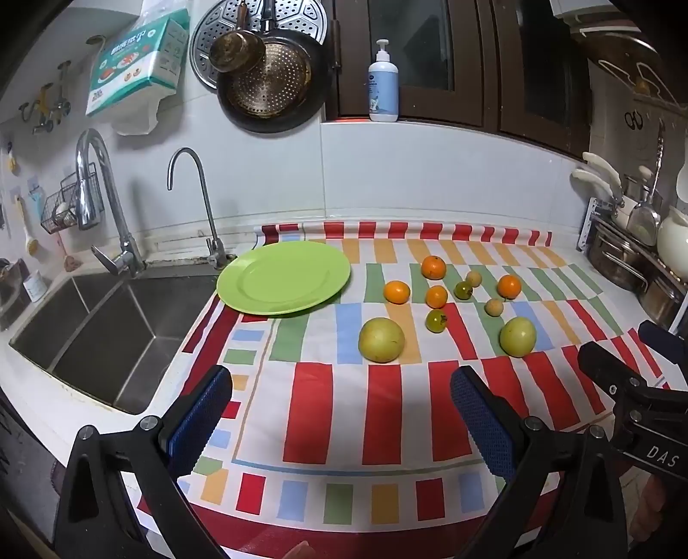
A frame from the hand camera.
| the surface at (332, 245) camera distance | 538 mm. |
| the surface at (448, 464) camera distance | 183 mm. |
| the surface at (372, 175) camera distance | 501 mm. |
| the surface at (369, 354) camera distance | 272 mm. |
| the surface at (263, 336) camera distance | 325 mm. |
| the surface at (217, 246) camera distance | 497 mm. |
